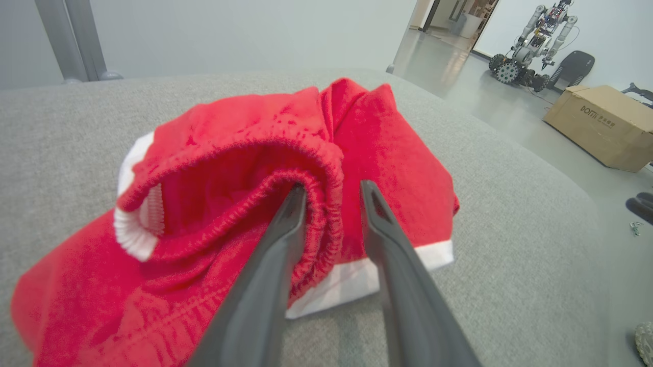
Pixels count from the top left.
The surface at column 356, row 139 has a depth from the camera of 6.1 in.
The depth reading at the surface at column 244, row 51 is 24.9 in.
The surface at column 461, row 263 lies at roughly 7.3 in from the camera.
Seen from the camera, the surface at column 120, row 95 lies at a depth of 9.2 in.
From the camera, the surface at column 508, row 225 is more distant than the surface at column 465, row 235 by 1.3 in.
